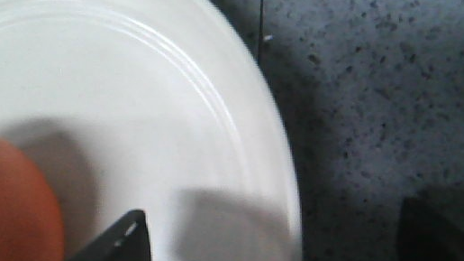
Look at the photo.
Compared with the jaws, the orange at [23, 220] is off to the left.
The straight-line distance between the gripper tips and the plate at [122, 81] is 71 mm.
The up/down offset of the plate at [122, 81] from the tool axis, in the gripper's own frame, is 31 mm up.
